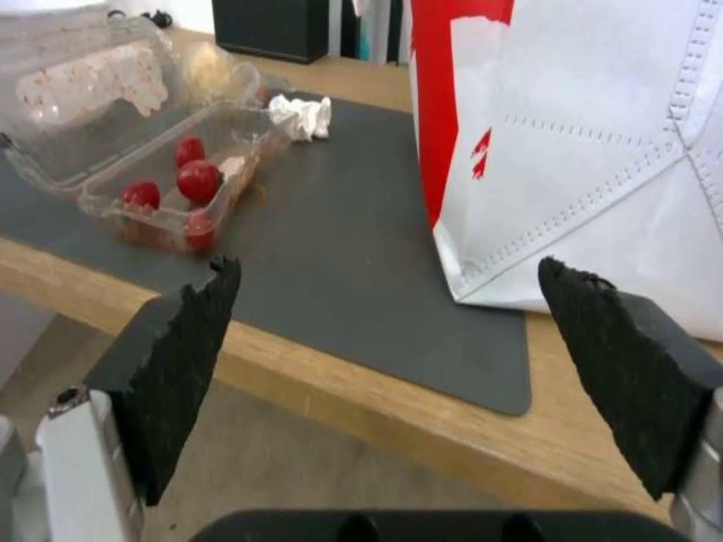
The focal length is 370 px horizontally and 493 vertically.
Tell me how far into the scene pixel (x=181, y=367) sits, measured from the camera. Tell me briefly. Pixel (x=181, y=367) appears at a camera distance of 8.8 cm.
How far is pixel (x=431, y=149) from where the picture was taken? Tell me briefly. Pixel (x=431, y=149) lies at roughly 25.8 cm from the camera.
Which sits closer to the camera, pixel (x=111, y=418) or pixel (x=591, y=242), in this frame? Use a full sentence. Of pixel (x=111, y=418) and pixel (x=591, y=242), the shallower in depth is pixel (x=111, y=418).
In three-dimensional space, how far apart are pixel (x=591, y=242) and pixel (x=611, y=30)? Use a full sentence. Taking depth into account, pixel (x=591, y=242) and pixel (x=611, y=30) are 8.7 cm apart.
